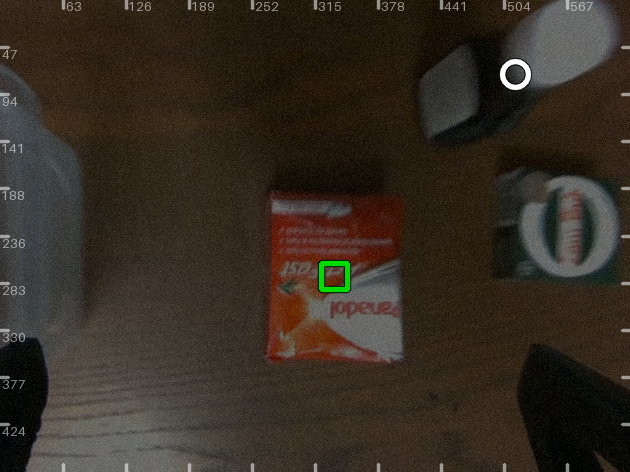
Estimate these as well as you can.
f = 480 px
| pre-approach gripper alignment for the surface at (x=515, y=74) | 9.5 centimeters right, 3.9 centimeters up. |
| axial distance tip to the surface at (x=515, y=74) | 12.9 centimeters. |
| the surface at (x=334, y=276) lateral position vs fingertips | 2.5 centimeters right. |
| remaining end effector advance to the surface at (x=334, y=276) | 13.2 centimeters. |
